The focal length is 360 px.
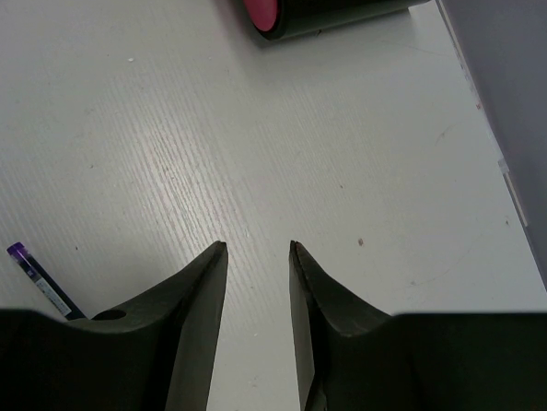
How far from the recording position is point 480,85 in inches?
16.88

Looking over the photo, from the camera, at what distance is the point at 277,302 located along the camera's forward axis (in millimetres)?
304

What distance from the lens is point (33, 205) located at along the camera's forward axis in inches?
9.71

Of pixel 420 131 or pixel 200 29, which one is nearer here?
pixel 200 29

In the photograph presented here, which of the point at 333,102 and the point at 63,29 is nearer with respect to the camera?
the point at 63,29

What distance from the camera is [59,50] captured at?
0.264 m

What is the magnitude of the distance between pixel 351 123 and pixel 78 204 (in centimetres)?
24.8

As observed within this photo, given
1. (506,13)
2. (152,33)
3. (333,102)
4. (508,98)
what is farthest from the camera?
(508,98)

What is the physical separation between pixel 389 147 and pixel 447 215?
0.098m

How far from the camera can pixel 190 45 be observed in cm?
30.1

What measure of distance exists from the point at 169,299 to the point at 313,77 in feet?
0.982

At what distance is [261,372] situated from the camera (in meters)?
0.292

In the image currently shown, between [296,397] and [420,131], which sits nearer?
[296,397]

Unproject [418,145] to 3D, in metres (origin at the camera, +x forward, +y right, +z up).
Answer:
(0.381, 0.153, 0.064)

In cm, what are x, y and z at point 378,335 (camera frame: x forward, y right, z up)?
(4.0, 1.2, -1.5)

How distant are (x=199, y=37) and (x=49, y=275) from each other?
219 mm

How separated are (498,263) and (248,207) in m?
0.303

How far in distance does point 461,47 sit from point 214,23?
0.989 feet

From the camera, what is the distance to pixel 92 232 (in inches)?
10.17

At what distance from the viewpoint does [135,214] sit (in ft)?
0.887

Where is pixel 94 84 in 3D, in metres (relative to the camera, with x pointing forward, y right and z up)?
(0.270, -0.135, 0.091)

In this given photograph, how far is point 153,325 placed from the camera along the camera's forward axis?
6.5 cm

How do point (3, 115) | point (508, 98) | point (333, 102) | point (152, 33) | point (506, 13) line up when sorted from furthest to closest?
point (508, 98)
point (506, 13)
point (333, 102)
point (152, 33)
point (3, 115)
